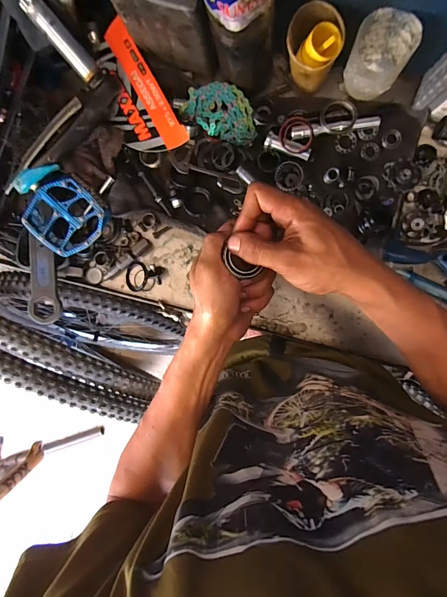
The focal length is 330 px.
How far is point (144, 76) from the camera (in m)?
0.477
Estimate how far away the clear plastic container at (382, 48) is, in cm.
42.8
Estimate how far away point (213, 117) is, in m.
0.466
